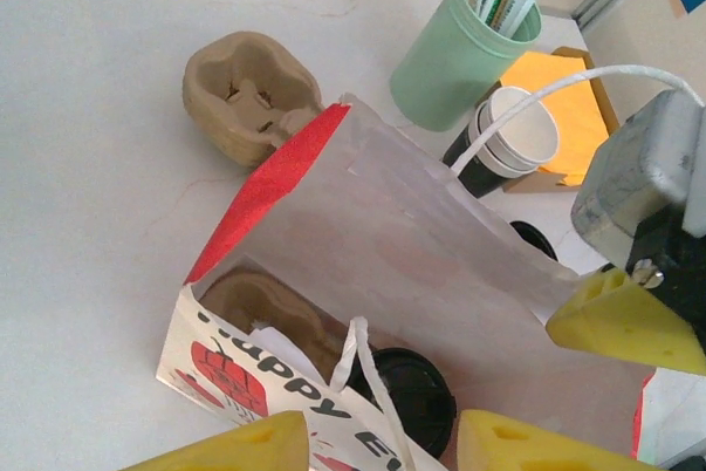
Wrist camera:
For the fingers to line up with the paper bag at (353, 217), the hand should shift 16 mm to the left.
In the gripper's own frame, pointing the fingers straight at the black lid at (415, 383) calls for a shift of 25 mm to the right and 147 mm down.
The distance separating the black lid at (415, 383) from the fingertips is 241 mm.
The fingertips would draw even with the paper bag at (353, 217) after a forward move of 193 mm.
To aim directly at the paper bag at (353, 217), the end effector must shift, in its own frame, down.
